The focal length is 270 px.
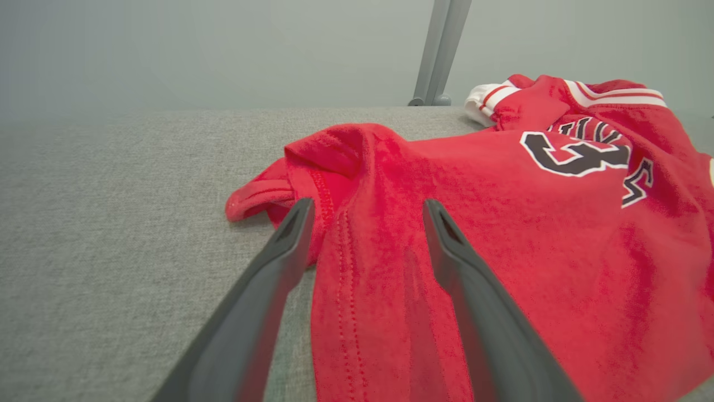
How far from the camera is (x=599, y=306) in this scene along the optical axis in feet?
0.403

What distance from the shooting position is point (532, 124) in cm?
22.0

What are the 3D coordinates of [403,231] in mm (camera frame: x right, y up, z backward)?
(22, -19, -126)

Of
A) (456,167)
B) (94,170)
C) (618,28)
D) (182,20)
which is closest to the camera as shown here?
(456,167)

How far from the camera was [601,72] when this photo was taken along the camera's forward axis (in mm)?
618

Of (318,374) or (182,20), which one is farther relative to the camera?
(182,20)

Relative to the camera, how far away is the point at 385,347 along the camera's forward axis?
0.101 m

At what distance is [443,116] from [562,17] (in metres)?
0.486

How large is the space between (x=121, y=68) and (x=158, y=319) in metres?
0.545

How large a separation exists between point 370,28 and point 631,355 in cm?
52.9

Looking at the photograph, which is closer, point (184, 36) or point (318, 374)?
point (318, 374)

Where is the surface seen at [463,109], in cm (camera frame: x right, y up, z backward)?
(11.8, 9.0, -29.7)

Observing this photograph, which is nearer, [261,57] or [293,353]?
[293,353]

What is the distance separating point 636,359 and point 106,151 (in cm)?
32.7

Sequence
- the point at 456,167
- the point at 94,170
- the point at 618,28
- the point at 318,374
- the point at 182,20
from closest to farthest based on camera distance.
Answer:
the point at 318,374 < the point at 456,167 < the point at 94,170 < the point at 182,20 < the point at 618,28

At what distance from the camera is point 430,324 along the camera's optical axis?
0.355ft

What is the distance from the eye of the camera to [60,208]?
14.8cm

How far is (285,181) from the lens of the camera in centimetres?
14.0

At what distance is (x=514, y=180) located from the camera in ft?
0.470

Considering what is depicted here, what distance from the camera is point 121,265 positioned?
0.127 m

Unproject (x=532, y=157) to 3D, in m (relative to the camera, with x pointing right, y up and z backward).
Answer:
(0.104, 0.021, -0.159)

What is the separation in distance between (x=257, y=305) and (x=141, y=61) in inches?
22.83

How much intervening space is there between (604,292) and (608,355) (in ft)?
0.104
